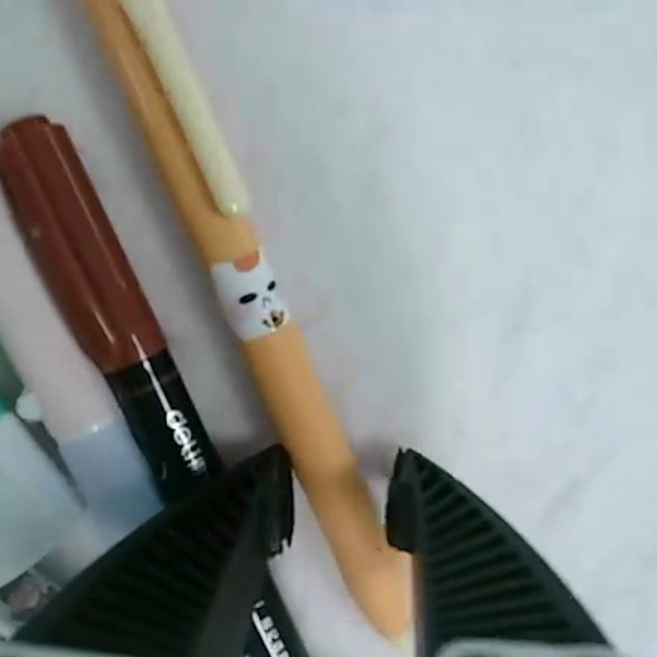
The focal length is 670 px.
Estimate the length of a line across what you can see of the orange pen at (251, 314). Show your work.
True size ~ 1.2 cm
Endpoints: (229, 324), (284, 300)
Apparent size = sqrt((284 - 229)**2 + (324 - 300)**2) = 60 px
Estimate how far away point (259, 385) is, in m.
0.135
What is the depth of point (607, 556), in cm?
15.8
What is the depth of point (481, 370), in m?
0.142
